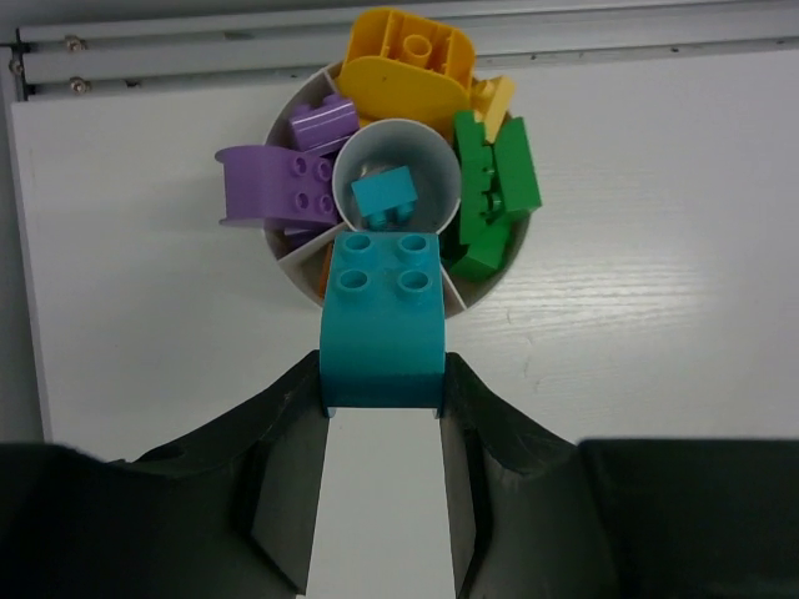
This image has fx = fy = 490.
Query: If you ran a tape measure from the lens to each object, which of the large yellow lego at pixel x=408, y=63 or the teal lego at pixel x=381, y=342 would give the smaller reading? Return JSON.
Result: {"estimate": "the teal lego"}
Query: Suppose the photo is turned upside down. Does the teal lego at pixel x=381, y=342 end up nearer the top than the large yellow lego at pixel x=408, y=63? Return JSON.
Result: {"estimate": "yes"}
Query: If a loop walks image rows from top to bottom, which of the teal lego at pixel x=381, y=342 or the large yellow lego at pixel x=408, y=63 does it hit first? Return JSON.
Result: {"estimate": "the large yellow lego"}
